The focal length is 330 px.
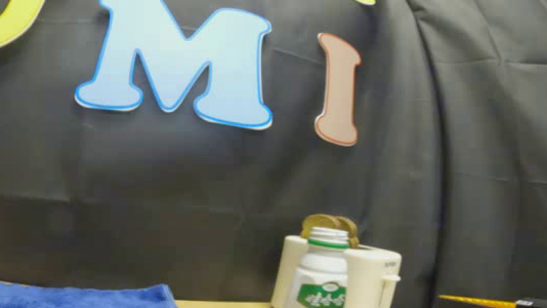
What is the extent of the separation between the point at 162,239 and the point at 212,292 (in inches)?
6.97

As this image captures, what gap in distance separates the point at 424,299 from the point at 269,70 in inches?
37.40

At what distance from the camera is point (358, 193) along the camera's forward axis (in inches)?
34.80

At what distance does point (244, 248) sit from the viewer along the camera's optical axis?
0.688m

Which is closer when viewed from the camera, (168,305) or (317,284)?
(317,284)

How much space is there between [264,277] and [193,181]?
0.300 meters

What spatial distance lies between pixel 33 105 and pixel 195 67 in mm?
353

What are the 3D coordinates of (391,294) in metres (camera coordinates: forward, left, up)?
(0.544, -0.242, -0.272)

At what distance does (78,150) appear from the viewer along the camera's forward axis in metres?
0.547

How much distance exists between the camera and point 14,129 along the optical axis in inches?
19.23

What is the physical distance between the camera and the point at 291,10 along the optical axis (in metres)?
0.882

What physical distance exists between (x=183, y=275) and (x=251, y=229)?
184 mm

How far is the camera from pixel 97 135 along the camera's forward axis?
1.868 feet

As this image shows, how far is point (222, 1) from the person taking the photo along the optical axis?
77.9 cm

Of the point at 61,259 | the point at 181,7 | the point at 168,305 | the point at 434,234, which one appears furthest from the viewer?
the point at 434,234

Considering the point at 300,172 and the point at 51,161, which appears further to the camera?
the point at 300,172

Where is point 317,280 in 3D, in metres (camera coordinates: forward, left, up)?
(0.299, -0.048, -0.134)

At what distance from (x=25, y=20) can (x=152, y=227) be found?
1.919 feet

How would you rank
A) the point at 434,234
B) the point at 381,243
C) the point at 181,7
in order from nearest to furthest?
the point at 181,7 → the point at 381,243 → the point at 434,234

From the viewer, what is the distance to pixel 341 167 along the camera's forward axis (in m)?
0.860

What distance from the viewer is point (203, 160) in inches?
26.17

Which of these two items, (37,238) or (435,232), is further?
(435,232)

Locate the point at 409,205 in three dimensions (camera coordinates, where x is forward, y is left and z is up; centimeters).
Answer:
(94.2, -42.5, -15.1)
